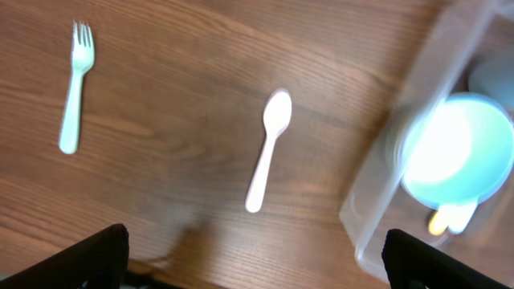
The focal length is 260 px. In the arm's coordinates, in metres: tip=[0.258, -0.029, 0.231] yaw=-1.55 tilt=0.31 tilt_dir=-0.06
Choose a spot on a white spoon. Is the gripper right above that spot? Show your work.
White spoon: pixel (279, 105)
Going straight down, the gripper lands at: (252, 143)
Gap right in the image: about 0.032 m
Gap up in the image: about 0.049 m
Image right, in the arm's axes = (cos(yaw), sin(yaw)) = (cos(-1.55), sin(-1.55)) = (0.021, -1.000)
Image up, in the arm's axes = (-sin(yaw), cos(yaw)) = (1.000, 0.021)
Move = gap right * image right + gap up * image up = 0.032 * (0.021, -1.000) + 0.049 * (1.000, 0.021) = (0.050, -0.031) m
Target = tip + move = (0.258, -0.029) + (0.050, -0.031) = (0.308, -0.060) m
Distance to move = sqrt(0.050^2 + (-0.031)^2) = 0.059 m
Lined up (within 0.02 m)? 0.059 >= 0.02, so no
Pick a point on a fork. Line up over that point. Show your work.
Fork: pixel (83, 48)
Going straight down, the gripper lands at: (252, 143)
Gap right in the image: about -0.202 m
Gap up in the image: about 0.115 m
Image right, in the arm's axes = (cos(yaw), sin(yaw)) = (cos(-1.55), sin(-1.55)) = (0.021, -1.000)
Image up, in the arm's axes = (-sin(yaw), cos(yaw)) = (1.000, 0.021)
Move = gap right * image right + gap up * image up = -0.202 * (0.021, -1.000) + 0.115 * (1.000, 0.021) = (0.111, 0.204) m
Target = tip + move = (0.258, -0.029) + (0.111, 0.204) = (0.369, 0.175) m
Distance to move = sqrt(0.111^2 + 0.204^2) = 0.232 m
Lined up before the move (within 0.02 m)? 0.232 >= 0.02, so no
